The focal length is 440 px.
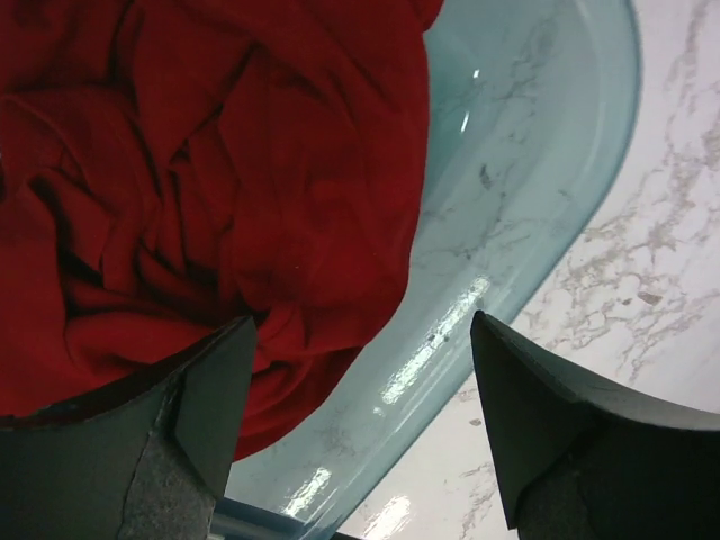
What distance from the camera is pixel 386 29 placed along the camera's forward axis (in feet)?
0.580

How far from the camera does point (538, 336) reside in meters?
0.327

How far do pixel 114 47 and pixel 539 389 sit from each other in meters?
0.190

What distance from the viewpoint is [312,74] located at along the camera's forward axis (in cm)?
16.5

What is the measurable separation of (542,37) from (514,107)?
0.128 ft

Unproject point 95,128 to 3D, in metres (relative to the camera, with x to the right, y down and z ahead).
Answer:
(-0.104, -0.055, 0.167)

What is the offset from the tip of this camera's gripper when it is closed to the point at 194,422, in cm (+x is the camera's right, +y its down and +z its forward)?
(-3.6, 1.4, -5.4)

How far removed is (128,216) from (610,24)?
277 millimetres

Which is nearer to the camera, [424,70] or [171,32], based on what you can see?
[171,32]

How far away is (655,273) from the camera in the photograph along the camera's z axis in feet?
1.096

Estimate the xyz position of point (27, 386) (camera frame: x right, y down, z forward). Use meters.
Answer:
(-0.152, 0.052, 0.196)

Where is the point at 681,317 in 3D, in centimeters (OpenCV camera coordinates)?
(26.0, 3.8, 36.0)

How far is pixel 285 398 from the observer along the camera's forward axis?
24.5 centimetres

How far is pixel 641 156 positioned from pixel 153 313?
0.309m

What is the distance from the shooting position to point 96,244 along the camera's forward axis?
0.177m

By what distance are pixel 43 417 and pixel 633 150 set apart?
1.090ft

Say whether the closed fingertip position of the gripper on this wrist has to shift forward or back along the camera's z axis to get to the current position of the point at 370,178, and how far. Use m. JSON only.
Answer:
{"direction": "forward", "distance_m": 0.049}

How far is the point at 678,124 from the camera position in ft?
0.948

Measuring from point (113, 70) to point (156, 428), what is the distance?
156 mm

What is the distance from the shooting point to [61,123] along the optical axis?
0.161m

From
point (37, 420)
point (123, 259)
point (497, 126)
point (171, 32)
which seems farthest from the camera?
point (497, 126)

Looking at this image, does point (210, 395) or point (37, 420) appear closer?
point (37, 420)

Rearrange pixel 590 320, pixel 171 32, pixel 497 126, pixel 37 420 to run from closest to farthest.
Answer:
pixel 37 420, pixel 171 32, pixel 497 126, pixel 590 320

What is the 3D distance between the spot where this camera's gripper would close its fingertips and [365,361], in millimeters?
153

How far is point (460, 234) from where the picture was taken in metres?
0.278

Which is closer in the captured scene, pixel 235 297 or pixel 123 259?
pixel 123 259

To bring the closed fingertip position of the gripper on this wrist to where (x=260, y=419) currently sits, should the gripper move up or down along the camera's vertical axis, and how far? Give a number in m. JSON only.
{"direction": "down", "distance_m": 0.064}
